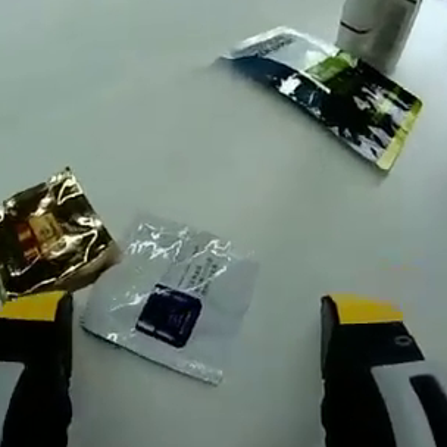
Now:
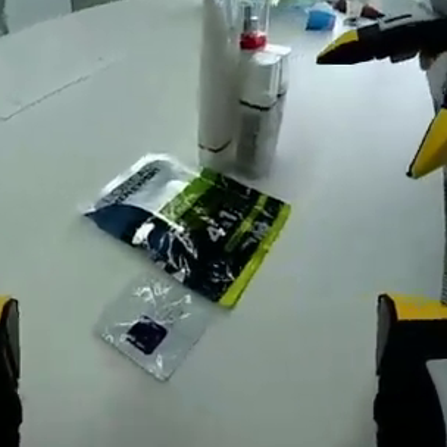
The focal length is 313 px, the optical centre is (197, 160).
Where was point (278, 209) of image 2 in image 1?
[411, 101]
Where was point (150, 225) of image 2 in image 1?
[296, 81]
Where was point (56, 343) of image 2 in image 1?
[186, 182]
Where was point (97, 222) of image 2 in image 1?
[238, 68]
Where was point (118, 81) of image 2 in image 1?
out of view
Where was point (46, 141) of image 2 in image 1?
[162, 3]
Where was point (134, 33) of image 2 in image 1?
out of view
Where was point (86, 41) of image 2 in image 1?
out of view
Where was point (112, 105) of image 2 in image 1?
out of view
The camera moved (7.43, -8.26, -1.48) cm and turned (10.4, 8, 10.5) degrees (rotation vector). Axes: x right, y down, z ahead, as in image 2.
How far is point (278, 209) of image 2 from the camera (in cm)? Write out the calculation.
In image 1: (411, 101)
Lens distortion: too large to triangulate
Depth ≈ 27.5 cm
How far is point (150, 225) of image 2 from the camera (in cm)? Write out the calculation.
In image 1: (296, 81)
Lens distortion: too large to triangulate
Depth ≈ 25.6 cm
